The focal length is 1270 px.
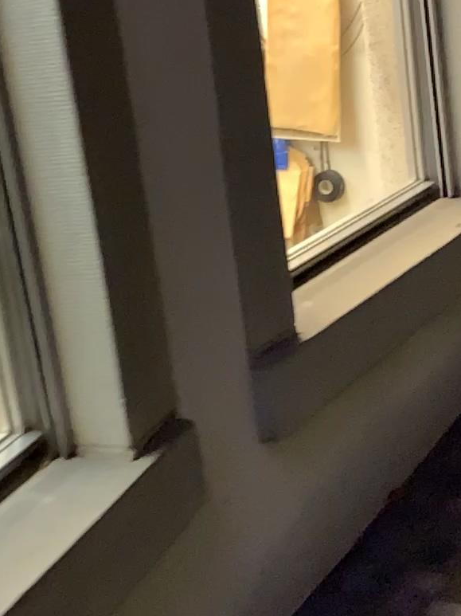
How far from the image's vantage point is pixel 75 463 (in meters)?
1.77

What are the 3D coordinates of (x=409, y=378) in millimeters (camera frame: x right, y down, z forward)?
(358, 142, 2550)

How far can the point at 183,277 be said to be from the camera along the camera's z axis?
6.22 ft

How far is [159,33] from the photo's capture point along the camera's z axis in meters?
1.81

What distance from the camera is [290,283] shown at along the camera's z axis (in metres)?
2.26

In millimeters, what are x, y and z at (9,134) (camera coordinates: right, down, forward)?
(-291, -229, 1656)

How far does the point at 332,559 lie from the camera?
7.69 ft

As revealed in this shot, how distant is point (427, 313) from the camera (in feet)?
8.52

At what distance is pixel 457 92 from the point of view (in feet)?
9.29

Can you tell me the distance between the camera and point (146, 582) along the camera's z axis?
1800 millimetres

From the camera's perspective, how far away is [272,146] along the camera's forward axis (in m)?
2.30

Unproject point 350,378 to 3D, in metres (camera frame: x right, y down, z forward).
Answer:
(0.22, 0.13, 2.32)
